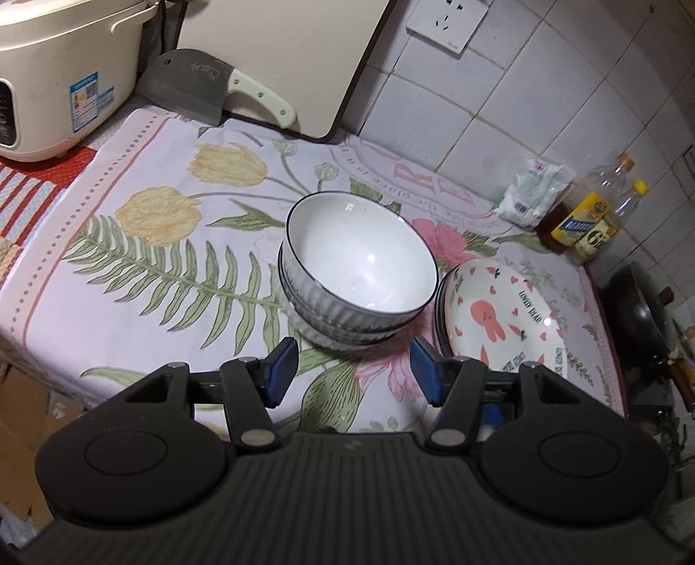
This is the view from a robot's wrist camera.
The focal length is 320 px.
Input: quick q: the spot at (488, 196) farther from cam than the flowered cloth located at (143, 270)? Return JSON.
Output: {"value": true}
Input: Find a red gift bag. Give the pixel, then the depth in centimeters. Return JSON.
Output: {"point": null, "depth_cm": null}
